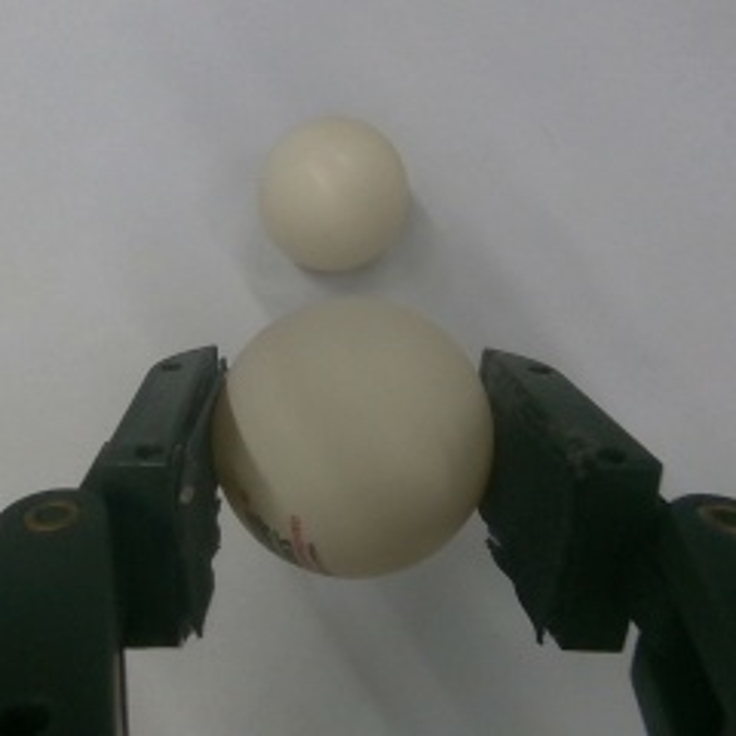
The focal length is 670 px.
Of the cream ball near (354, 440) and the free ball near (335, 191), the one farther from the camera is the free ball.
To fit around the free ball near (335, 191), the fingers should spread 4 cm.
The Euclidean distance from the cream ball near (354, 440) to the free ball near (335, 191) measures 10 cm.
